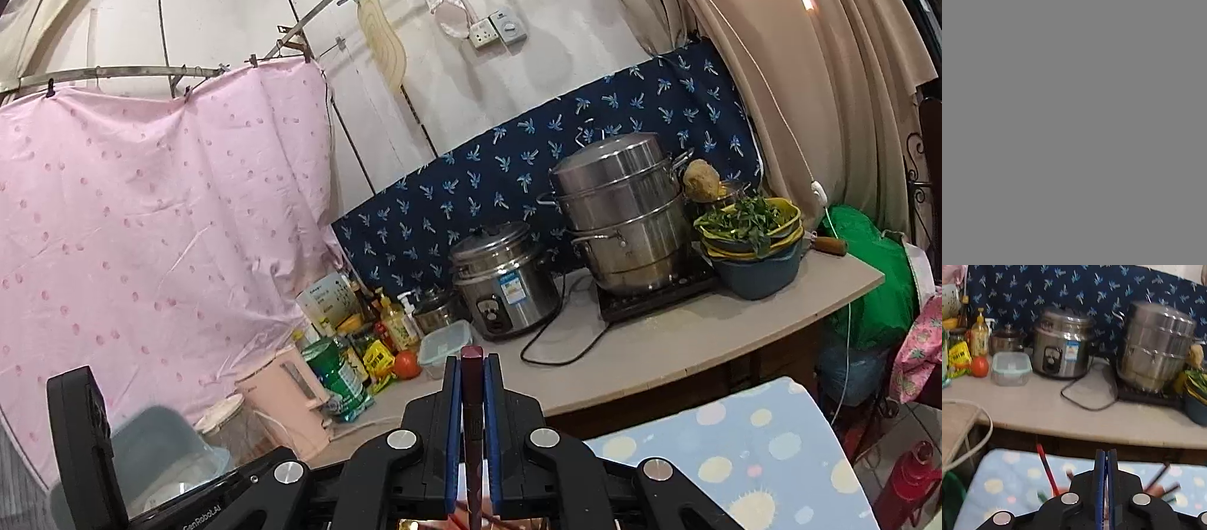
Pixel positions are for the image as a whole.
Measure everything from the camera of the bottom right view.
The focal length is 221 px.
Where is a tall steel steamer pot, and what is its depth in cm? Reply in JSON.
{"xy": [1157, 348], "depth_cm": 74.3}
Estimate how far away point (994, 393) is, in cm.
68.4
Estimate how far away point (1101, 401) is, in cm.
79.4
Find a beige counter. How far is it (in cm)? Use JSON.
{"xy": [1141, 416], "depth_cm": 77.3}
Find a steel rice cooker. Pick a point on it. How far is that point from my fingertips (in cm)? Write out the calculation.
Where the fingertips would meet: pixel (1106, 455), depth ≈ 13.1 cm
Steel rice cooker: pixel (1062, 348), depth ≈ 78.9 cm
Forward = object depth - fingertip depth = 78.9 - 13.1 = 65.8 cm
Right of the fingertips ≈ -16.1 cm
Down from the fingertips ≈ -21.8 cm
Straight-line distance = √(forward² + right² + down²) = √(65.8² + (-16.1)² + (-21.8)²) = 71.2 cm
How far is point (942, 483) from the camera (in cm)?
51.6
